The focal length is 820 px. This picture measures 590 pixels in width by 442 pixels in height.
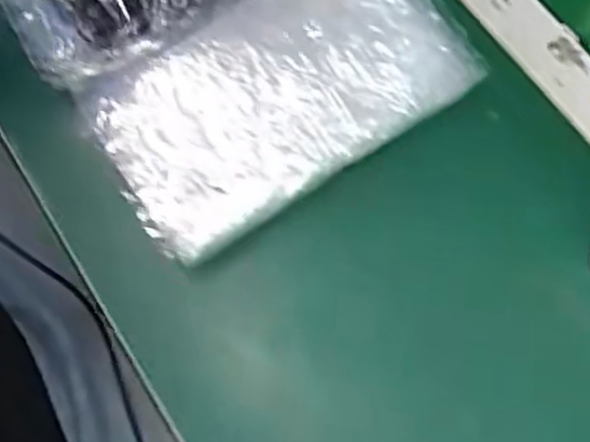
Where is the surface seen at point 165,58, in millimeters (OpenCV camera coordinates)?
(-81, -101, 509)

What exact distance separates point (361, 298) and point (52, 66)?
0.242 metres

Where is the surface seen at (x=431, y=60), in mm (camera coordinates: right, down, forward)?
(84, -99, 495)

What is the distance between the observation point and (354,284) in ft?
1.569

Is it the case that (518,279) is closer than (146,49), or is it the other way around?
(518,279)

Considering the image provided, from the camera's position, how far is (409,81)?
1.599 ft

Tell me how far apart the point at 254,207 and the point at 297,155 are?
0.039m

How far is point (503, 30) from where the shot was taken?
1.736ft

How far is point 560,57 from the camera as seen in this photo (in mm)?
518

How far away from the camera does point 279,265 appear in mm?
487

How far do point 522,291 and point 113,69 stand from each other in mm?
281

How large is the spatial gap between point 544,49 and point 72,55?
0.993 feet

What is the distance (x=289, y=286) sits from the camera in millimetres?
490

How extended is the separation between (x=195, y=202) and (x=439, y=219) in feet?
0.461

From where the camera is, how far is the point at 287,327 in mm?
497

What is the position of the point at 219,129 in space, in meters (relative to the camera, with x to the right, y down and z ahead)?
(-0.045, -0.054, 0.484)

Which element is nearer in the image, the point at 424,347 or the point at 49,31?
the point at 424,347

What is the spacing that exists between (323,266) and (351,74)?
4.64 inches

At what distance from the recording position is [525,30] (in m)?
0.524

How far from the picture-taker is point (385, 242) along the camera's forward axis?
46.9 cm
